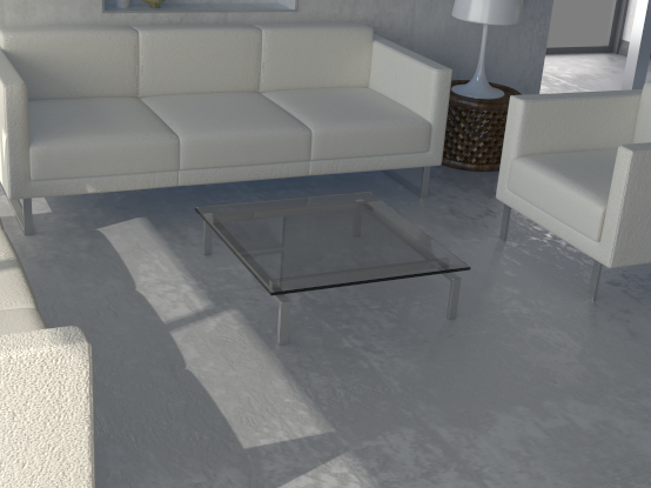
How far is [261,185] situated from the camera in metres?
4.73

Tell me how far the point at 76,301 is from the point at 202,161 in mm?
904

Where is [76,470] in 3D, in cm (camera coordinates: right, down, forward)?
(-51, 46, 214)

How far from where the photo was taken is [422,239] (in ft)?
12.3

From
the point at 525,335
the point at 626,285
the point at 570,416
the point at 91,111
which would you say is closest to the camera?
the point at 570,416

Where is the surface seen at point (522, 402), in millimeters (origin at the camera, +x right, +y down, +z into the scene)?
(587, 473, 3095)

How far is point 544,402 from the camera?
3.10 m

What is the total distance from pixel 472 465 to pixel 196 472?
2.40ft

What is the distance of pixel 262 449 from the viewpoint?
109 inches

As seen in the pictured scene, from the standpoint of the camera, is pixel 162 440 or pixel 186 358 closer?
pixel 162 440

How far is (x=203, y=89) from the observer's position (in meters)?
4.71

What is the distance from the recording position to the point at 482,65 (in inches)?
202

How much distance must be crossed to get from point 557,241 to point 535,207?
339 millimetres

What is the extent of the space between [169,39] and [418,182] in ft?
4.33

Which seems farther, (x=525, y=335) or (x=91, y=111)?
(x=91, y=111)

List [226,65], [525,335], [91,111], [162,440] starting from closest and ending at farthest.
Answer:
[162,440] → [525,335] → [91,111] → [226,65]

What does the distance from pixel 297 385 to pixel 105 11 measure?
2.28 metres

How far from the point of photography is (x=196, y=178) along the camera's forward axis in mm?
4202

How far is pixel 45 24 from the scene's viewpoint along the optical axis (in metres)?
4.55

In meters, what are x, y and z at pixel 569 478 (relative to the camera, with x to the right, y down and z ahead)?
(0.65, 0.62, 2.75)

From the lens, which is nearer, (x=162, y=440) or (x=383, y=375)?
(x=162, y=440)

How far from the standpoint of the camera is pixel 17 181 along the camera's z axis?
3.90 meters

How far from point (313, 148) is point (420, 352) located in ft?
4.29
